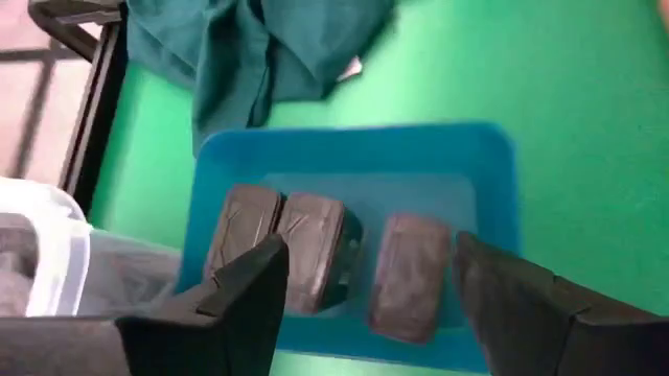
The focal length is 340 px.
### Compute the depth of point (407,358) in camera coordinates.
~167 millimetres

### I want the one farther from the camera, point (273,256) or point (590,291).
point (273,256)

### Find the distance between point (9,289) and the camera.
~131 millimetres

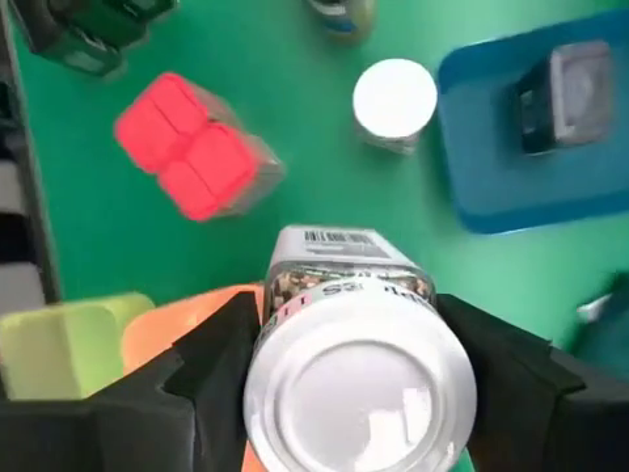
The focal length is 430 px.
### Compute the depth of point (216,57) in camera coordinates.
~374 millimetres

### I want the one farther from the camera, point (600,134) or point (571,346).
point (571,346)

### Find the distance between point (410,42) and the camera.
~344 millimetres

